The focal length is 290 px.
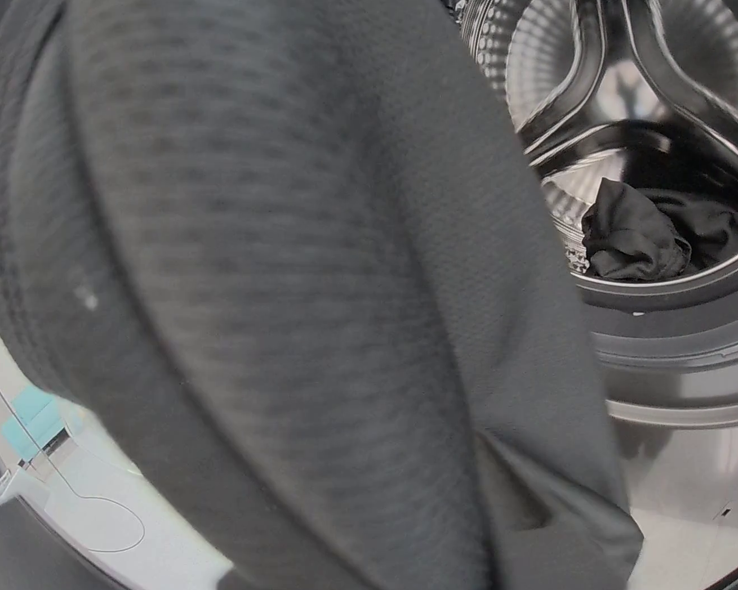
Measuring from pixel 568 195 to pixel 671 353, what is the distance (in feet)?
1.072

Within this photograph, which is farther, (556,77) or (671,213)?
(556,77)

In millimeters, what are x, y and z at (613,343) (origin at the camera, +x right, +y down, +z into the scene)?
(174, 40, 167)

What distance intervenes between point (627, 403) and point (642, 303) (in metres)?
0.084

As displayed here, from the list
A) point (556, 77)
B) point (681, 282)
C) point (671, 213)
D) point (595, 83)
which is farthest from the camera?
point (556, 77)

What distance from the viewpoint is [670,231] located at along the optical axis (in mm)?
164

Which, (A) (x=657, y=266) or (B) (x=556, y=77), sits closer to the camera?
(A) (x=657, y=266)

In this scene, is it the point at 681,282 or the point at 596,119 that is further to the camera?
the point at 596,119

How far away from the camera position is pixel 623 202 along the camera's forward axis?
0.640 ft

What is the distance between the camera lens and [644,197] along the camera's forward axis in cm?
18.4

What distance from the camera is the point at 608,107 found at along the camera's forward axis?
0.244m

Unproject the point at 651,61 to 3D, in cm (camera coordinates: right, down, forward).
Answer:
(31.0, -26.2, 17.0)

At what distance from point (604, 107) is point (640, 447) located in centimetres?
39.3

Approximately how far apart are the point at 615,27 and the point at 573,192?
24.2cm

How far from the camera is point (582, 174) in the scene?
332 millimetres

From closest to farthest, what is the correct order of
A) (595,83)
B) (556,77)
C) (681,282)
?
(681,282) → (595,83) → (556,77)

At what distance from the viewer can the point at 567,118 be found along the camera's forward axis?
0.975 ft

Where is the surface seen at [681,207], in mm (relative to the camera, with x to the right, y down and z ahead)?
(279, -74, 164)

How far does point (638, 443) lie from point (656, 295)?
14.1cm

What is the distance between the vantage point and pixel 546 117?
323 millimetres

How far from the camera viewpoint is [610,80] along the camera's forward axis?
8.65 inches

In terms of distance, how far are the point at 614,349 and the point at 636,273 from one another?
77 millimetres

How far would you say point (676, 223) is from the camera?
0.174 m
